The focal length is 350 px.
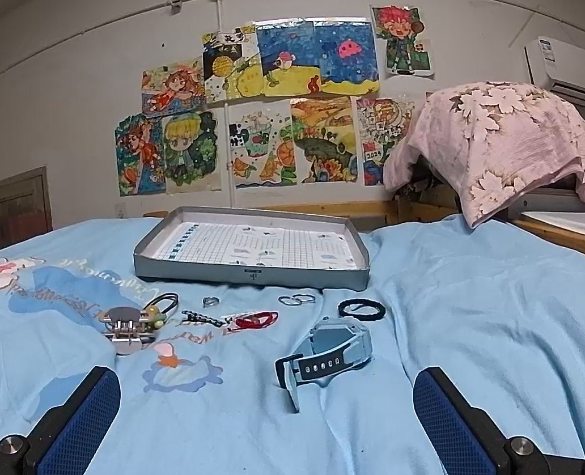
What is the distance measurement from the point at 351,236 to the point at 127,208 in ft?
3.961

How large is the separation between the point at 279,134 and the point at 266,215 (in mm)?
801

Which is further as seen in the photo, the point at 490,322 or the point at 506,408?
the point at 490,322

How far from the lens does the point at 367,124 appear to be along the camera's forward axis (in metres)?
1.377

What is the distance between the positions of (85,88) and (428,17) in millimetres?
1658

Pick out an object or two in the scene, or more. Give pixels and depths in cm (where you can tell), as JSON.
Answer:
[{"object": "hair clip", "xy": [127, 328], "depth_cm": 34.4}, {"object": "red bracelet", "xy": [254, 322]}, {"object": "grey tray", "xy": [251, 277], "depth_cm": 47.0}, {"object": "black hair tie", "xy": [362, 308]}, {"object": "ring", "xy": [209, 301]}, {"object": "bed", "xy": [516, 319], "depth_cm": 23.7}]

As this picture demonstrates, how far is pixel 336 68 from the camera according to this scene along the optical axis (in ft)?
4.417

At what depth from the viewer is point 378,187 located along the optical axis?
141.5cm

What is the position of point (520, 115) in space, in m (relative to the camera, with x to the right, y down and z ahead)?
(0.507, -0.279, 0.619)

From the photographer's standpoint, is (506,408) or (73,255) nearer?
(506,408)

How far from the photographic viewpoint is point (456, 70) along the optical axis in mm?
1315

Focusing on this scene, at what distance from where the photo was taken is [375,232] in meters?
0.688

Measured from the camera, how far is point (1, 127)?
1442 millimetres

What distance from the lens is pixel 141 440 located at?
15.2cm

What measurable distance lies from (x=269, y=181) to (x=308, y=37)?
0.666 metres

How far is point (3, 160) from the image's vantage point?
1.472 metres

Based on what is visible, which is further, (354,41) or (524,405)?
(354,41)

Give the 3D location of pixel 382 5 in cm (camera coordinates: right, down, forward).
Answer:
(42.6, -105.5, 128.7)
